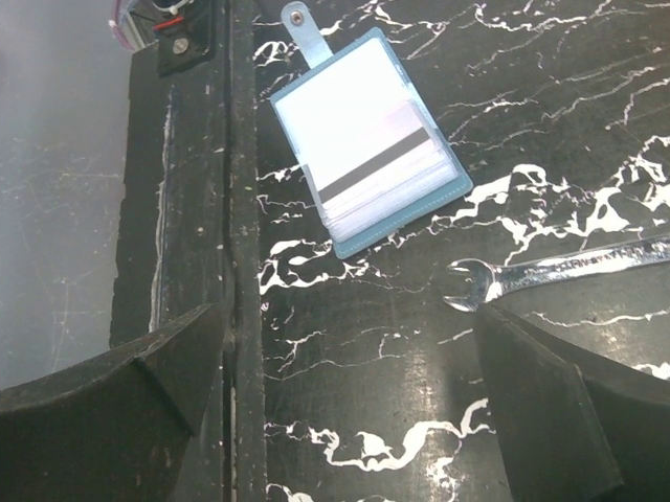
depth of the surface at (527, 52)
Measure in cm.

about 31.3cm

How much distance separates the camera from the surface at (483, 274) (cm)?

about 27.9cm

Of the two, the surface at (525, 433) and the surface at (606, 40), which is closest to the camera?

the surface at (525, 433)

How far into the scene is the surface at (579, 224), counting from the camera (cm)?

about 26.5cm

